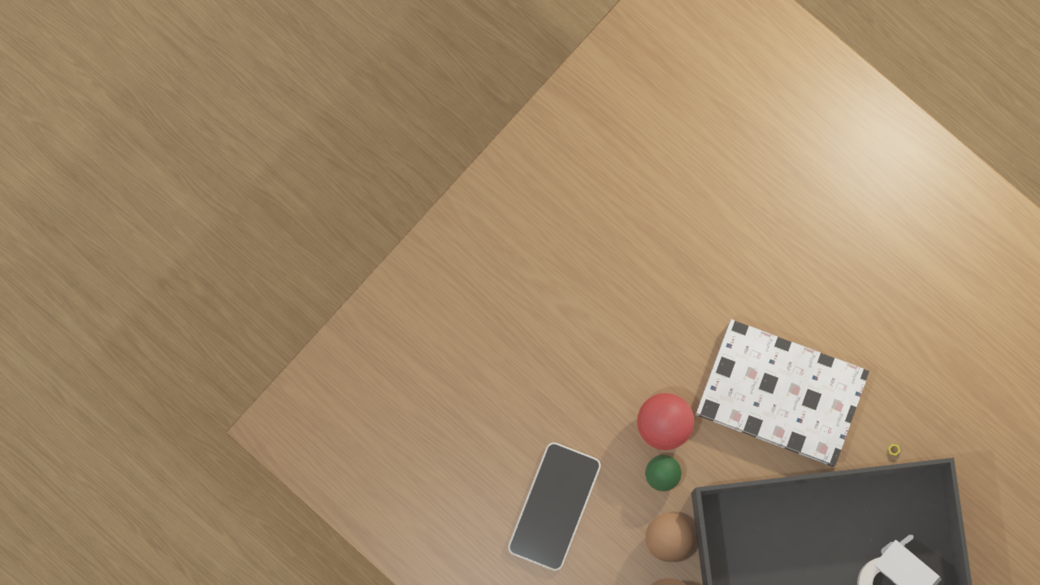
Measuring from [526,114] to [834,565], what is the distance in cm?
65.1

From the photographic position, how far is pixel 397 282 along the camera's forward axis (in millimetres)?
2987

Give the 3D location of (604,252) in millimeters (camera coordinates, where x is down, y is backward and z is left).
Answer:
(-48, -2993, -102)

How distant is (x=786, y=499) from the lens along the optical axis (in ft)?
9.660

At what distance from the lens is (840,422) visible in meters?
2.938

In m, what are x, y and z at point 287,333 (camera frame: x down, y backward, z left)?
(0.060, -3.646, 0.339)

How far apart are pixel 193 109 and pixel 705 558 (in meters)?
1.231

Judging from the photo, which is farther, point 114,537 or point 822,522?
point 114,537

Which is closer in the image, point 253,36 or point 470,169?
point 470,169

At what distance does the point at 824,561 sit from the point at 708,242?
402 millimetres

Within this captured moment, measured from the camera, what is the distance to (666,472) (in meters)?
2.909

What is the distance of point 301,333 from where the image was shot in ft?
11.962

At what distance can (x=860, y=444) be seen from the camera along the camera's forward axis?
116.45 inches

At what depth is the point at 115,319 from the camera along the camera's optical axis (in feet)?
11.971

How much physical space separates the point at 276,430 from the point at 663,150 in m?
0.571

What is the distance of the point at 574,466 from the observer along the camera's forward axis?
2.945 metres

